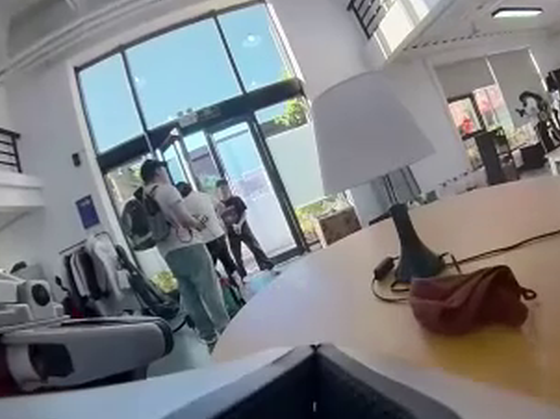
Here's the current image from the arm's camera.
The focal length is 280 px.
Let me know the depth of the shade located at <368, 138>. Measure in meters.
0.392 m
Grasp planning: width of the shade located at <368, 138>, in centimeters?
14.8 cm
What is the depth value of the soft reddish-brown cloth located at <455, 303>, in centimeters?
27.5 cm
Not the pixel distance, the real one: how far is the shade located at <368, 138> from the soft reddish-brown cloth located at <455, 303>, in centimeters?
24.7 cm
